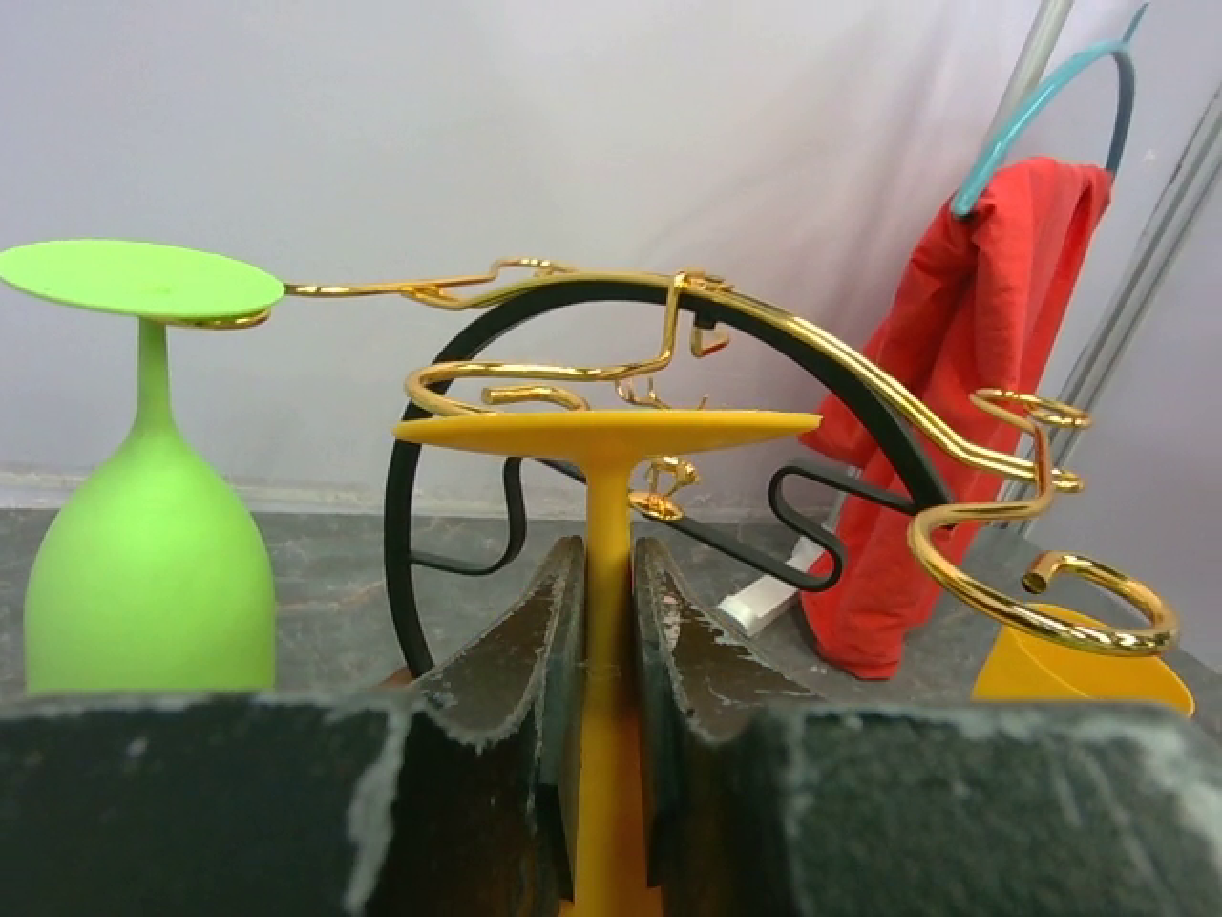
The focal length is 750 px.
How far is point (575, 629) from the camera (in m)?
0.105
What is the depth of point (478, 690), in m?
0.079
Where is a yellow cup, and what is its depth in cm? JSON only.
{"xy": [1024, 667], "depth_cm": 34.6}
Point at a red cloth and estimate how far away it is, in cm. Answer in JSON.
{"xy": [986, 285], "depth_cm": 43.5}
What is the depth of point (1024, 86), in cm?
54.4
